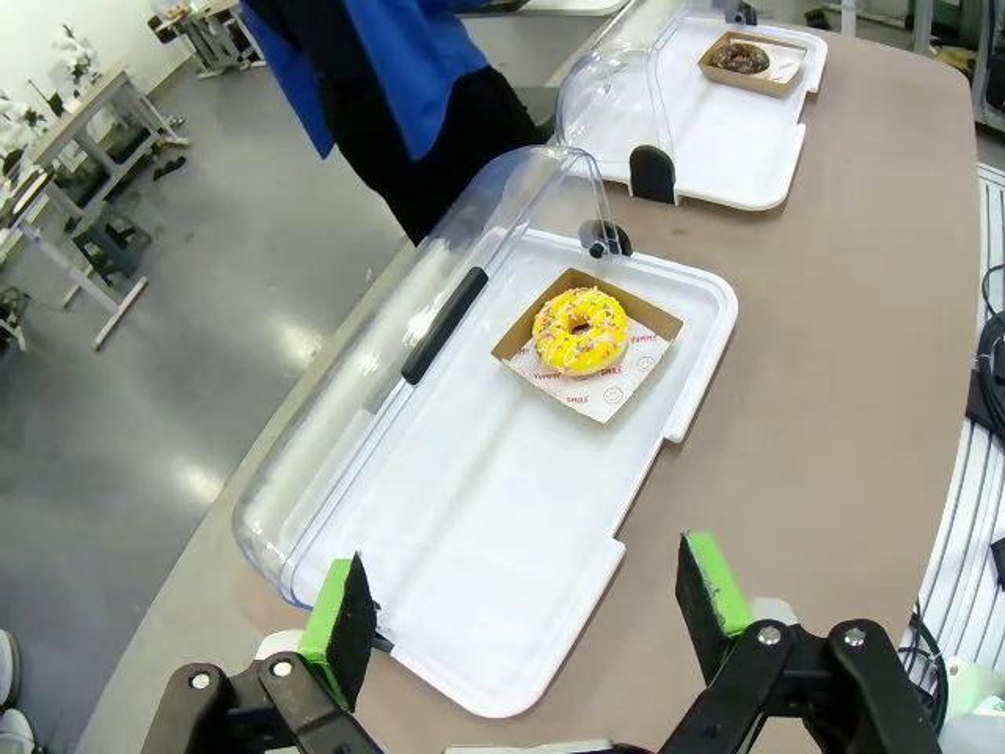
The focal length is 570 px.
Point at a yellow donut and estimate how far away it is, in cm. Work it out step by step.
Pixel: (581, 329)
Edges: (533, 331), (627, 331)
Span in pixels = 627 - 533 = 94 px
Actual span ≈ 9.2 cm
Distance from the camera = focal length × actual span / span in pixels = 570 × 9.2 / 94 = 55.8 cm
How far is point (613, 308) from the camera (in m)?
0.540
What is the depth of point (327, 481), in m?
0.352
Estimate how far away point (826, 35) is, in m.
0.726
